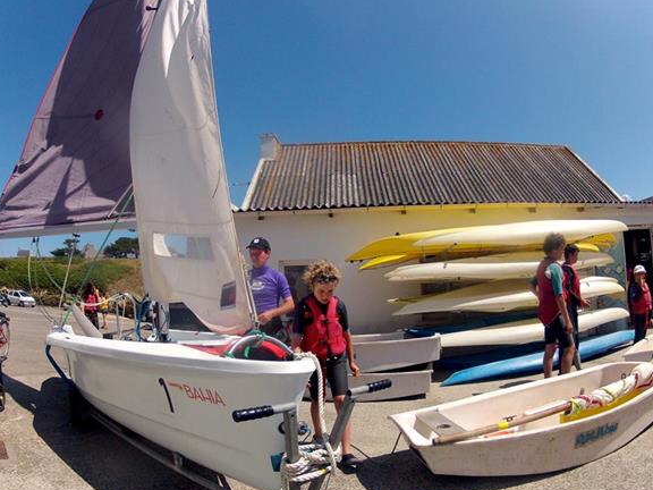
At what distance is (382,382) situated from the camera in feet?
7.92

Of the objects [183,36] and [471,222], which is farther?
[471,222]

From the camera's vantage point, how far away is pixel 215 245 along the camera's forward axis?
3.47m

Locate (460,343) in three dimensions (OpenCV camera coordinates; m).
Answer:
(1.96, 1.43, 6.94)

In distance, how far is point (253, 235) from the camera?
9714 millimetres

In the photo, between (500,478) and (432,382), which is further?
(432,382)

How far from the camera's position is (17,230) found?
15.8 ft

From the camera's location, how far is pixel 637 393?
14.1 feet

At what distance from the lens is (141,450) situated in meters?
3.98

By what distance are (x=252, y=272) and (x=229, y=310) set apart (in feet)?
3.59

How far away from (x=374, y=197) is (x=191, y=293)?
285 inches

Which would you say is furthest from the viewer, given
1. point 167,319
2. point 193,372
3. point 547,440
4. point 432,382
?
point 432,382

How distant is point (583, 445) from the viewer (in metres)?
3.47

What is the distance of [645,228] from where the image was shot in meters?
11.1

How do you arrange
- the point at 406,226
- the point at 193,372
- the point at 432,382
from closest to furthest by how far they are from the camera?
the point at 193,372
the point at 432,382
the point at 406,226

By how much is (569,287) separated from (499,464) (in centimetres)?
280

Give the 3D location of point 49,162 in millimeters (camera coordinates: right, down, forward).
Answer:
(-2732, -809, 4721)

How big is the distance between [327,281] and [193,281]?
3.34 feet

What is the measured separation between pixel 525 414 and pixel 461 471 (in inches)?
27.5

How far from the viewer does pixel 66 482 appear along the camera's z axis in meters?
3.48

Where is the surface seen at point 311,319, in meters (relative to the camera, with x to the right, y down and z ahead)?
(-0.12, 0.56, 3.60)

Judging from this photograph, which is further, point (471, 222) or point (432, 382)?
point (471, 222)

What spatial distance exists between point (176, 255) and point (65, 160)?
198 centimetres
